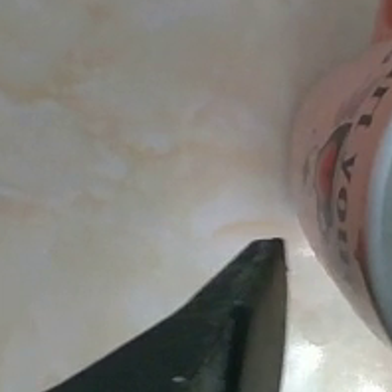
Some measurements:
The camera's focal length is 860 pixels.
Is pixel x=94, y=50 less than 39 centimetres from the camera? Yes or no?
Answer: yes
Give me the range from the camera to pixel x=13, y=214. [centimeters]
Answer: approx. 20.9 centimetres
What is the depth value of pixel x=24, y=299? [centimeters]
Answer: approx. 21.2 centimetres
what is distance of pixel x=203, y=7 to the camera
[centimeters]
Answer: approx. 21.1 centimetres
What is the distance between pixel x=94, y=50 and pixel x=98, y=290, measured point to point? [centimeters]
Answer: approx. 5.7 centimetres
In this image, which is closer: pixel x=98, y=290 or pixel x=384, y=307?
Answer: pixel x=384, y=307
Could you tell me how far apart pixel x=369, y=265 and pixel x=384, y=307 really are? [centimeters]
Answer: approx. 0.7 centimetres
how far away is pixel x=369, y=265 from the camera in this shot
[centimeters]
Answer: approx. 12.6 centimetres
